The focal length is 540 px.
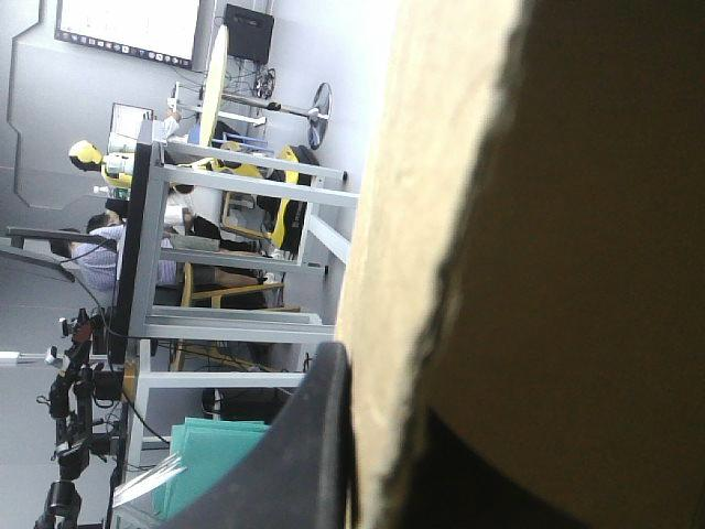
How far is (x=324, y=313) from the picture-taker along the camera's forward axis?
3038 mm

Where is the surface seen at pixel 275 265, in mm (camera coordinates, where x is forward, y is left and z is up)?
(3135, 417, -160)

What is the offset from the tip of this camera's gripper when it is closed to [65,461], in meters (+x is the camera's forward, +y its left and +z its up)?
(1.679, 0.925, -0.701)

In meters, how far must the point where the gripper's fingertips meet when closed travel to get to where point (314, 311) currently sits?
3.11

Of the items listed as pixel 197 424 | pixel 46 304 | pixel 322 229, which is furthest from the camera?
pixel 46 304

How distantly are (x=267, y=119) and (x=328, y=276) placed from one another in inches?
80.86

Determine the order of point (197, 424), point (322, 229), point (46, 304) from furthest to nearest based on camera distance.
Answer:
point (46, 304)
point (322, 229)
point (197, 424)

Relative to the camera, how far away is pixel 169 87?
5.10 metres

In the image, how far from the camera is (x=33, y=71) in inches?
191.48

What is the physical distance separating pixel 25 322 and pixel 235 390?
8.312 ft

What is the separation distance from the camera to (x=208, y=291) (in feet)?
11.46

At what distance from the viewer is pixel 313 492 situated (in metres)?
0.07

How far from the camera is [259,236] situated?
3.69m

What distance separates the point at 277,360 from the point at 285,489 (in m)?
3.76

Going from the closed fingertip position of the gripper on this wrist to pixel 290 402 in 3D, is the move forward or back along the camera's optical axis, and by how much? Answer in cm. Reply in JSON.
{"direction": "back", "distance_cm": 3.0}

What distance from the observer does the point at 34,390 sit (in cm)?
363.0

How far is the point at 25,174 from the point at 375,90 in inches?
152.43

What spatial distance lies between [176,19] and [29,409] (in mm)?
3436

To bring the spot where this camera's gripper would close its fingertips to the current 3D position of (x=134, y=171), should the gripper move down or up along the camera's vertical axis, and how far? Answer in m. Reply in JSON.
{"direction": "up", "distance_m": 0.236}

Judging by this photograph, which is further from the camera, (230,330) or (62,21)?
(62,21)

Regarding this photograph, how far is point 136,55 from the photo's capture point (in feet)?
16.30

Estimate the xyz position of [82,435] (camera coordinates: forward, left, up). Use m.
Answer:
(1.848, 0.893, -0.668)

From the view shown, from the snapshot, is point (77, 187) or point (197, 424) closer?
point (197, 424)

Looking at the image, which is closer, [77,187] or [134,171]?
[134,171]

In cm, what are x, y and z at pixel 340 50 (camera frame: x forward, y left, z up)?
(320.0, 4.3, 109.7)

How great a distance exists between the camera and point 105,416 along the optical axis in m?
2.02

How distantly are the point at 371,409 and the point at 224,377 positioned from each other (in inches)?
74.84
